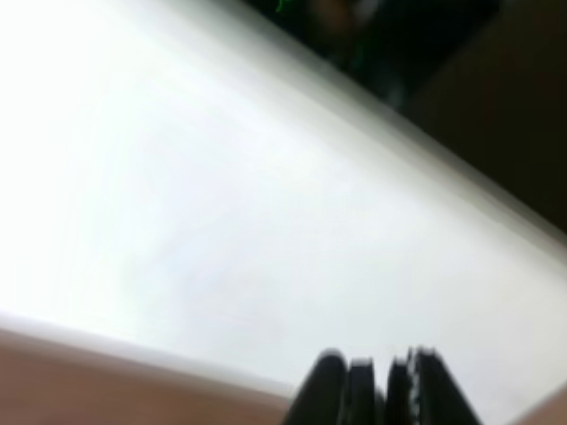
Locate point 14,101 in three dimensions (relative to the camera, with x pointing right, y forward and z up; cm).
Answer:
(-19.8, 48.9, 8.4)

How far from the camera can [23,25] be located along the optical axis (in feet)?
1.486

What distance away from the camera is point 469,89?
4.281 feet

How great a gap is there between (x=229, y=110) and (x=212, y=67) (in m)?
0.044

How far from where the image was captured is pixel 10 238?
57.7 cm

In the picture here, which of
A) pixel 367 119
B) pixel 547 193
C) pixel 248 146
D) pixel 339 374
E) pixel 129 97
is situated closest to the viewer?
pixel 339 374

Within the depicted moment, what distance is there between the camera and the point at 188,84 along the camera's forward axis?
50.5 cm

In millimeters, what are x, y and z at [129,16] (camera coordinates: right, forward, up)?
(-110, 461, 144)

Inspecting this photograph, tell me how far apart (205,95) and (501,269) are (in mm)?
452

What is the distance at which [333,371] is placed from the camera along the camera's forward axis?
0.280ft

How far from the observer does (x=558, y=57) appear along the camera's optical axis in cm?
115.5

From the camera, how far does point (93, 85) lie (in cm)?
49.3

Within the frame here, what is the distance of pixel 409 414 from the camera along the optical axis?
0.270ft

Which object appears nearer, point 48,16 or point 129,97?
point 48,16

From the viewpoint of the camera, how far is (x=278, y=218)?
621 mm

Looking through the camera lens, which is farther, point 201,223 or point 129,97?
point 201,223

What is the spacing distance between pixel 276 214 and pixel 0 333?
287mm

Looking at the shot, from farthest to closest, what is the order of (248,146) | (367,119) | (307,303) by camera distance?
(307,303) > (367,119) > (248,146)

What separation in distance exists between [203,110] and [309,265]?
9.08 inches

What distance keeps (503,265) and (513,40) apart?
0.681 m

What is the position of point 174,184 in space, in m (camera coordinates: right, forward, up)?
(-0.094, 0.570, 0.026)

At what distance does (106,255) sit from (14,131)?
0.500 ft

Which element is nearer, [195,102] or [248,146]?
[195,102]
